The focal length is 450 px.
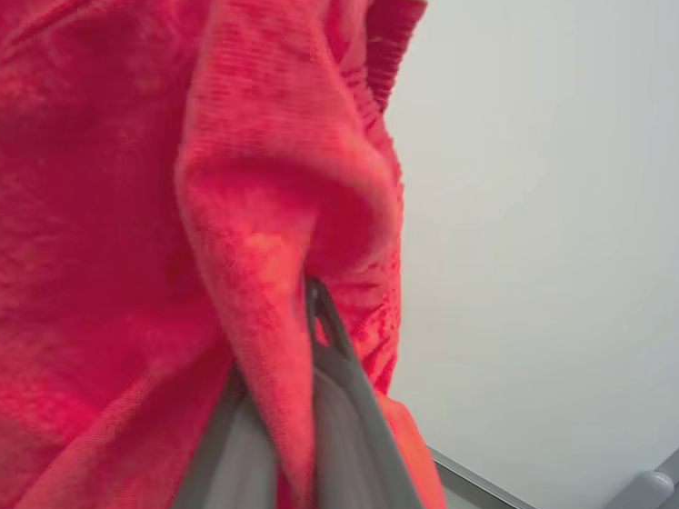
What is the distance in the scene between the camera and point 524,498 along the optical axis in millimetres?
664

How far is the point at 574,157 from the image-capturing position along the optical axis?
51.3 cm

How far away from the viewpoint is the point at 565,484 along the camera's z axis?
631 millimetres

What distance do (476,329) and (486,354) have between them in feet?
0.125

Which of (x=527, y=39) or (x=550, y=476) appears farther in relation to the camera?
(x=550, y=476)

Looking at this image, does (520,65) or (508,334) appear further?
(508,334)

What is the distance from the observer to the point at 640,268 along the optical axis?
52.3cm

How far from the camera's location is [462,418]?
2.163 feet

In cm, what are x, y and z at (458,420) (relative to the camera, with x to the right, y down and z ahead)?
(17.5, 24.5, 66.2)

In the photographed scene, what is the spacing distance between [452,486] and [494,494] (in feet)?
0.261

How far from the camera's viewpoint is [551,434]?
2.026 ft

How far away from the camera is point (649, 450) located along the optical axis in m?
0.577

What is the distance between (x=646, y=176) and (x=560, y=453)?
0.373 meters

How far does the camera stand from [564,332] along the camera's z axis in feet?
1.872

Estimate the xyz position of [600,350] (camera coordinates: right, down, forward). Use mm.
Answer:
(313, 116, 563)

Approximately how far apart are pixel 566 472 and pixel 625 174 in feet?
1.322

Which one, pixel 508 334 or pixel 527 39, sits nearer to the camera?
pixel 527 39

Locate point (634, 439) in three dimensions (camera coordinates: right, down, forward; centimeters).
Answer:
(37.0, 23.3, 57.9)

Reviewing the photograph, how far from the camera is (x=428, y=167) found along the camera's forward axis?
57.0 centimetres

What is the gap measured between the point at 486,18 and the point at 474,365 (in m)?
0.421

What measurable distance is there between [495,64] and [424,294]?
0.932 ft
